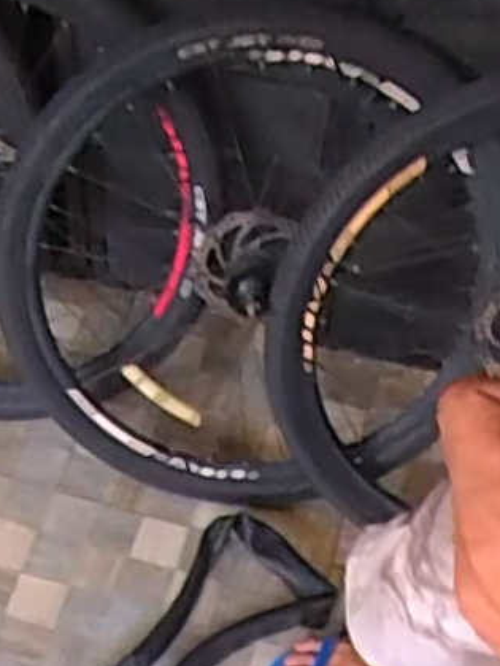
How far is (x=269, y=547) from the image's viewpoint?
1.35m

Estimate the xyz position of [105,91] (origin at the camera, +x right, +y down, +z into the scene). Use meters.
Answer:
(-0.162, -0.266, 1.158)

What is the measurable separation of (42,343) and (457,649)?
0.72 meters

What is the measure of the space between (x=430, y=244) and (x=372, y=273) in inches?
3.01

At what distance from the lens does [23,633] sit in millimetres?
1283

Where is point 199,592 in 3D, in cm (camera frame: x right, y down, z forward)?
(-6.6, 34.2, 132.9)

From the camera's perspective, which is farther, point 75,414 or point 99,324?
point 99,324

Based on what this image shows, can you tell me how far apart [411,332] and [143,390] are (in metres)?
0.36

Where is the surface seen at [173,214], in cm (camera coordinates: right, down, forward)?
(-10.3, -15.5, 137.7)

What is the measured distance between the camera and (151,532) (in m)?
1.39

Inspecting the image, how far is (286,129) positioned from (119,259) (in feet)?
1.00

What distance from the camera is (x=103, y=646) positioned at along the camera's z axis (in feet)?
4.24

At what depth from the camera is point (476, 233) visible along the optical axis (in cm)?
129.7

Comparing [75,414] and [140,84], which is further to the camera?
[75,414]

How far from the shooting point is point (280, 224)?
1.31m

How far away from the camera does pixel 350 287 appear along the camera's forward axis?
1.32 metres

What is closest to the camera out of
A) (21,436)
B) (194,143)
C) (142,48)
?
(142,48)

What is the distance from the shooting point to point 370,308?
4.424ft

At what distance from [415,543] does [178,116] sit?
0.66 meters

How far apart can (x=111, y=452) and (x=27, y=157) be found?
41.9 cm

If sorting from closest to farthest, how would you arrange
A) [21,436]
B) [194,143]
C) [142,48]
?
[142,48] < [194,143] < [21,436]

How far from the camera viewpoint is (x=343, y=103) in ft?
4.14

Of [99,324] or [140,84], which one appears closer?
[140,84]
